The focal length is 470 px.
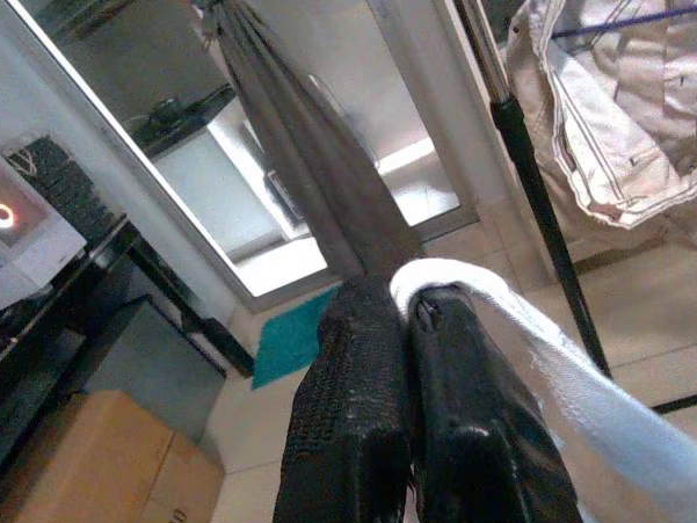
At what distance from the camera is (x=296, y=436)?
0.209 feet

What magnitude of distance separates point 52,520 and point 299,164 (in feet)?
3.097

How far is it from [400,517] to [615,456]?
0.194 feet

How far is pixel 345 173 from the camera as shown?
1267mm

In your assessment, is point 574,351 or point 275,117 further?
point 275,117

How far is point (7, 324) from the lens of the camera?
1.011 m

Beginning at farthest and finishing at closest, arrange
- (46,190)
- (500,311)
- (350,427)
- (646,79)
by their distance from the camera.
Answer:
1. (46,190)
2. (646,79)
3. (500,311)
4. (350,427)

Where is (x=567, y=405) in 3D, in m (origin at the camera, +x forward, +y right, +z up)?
(0.092, 0.044, -0.029)

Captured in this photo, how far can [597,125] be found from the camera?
0.528 metres

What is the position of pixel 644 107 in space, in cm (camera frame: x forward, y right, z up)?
(51.8, 33.3, 17.4)

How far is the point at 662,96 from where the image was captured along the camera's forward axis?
1.649 feet

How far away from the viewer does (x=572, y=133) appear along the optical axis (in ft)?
1.742

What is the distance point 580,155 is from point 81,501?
1.096m

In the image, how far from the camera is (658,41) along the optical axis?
1.545 ft

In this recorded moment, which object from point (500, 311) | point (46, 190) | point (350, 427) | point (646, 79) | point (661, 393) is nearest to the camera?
point (350, 427)

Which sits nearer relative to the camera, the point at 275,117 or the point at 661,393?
the point at 661,393

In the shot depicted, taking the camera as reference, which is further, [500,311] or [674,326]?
[674,326]

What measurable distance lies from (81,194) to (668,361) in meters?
1.427

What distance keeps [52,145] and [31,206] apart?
8.34 inches

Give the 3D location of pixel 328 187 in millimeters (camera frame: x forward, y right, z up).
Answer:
(1305, -53, 205)

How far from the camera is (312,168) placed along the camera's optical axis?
1.286 m

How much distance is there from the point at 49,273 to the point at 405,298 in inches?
47.50

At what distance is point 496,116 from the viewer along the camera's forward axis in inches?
19.63
